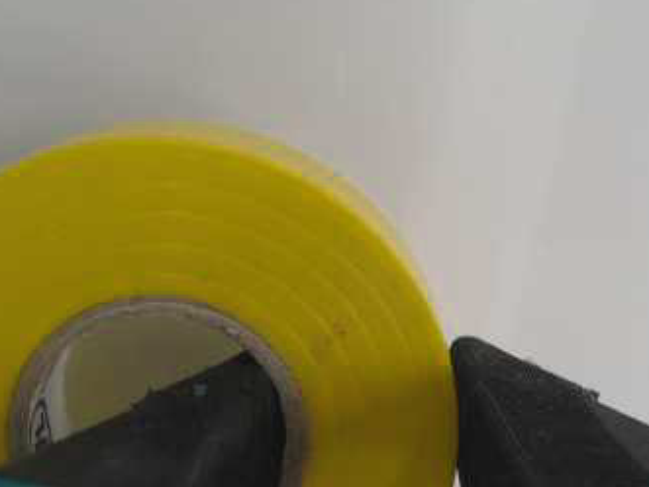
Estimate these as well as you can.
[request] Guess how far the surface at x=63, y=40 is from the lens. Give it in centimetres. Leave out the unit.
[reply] 17.4
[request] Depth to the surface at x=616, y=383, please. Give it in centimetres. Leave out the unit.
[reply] 17.5
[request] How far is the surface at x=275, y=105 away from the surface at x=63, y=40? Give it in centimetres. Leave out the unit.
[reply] 3.0
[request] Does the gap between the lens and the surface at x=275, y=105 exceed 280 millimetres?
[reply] No.
